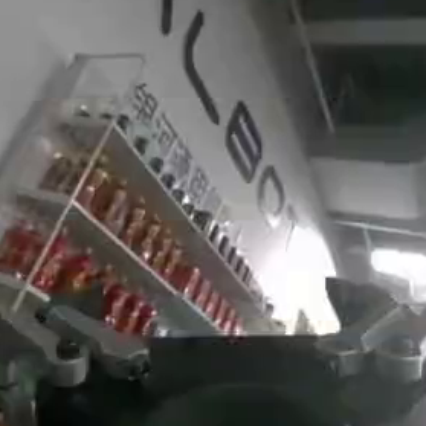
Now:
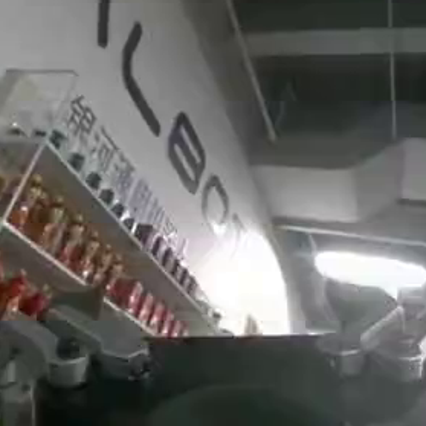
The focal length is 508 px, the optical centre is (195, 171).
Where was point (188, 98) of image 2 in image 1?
[247, 87]
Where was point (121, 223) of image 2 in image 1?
[181, 208]
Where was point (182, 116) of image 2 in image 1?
[241, 105]
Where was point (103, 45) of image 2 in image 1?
[165, 32]
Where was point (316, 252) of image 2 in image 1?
[372, 249]
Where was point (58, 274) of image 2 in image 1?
[121, 254]
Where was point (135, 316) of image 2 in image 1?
[192, 302]
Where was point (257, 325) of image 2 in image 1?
[307, 319]
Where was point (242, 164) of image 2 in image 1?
[299, 155]
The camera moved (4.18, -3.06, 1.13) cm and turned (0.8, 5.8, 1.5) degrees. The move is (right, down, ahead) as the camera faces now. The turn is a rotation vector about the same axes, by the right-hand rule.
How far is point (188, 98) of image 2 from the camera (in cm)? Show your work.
Same point in image 1: (247, 87)
Lens distortion: small
Corrected for the turn = (247, 87) rotated by (-0.8, -5.8, -1.5) degrees = (193, 94)
Parallax in x = 193 − 188 = 5 px, too small to triangulate
Estimated depth ≈ 368.4 cm
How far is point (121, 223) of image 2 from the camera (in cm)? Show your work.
Same point in image 1: (181, 208)
Lens distortion: small
Corrected for the turn = (181, 208) rotated by (-0.8, -5.8, -1.5) degrees = (130, 216)
Parallax in x = 130 − 121 = 9 px, too small to triangulate
Estimated depth ≈ 226.4 cm
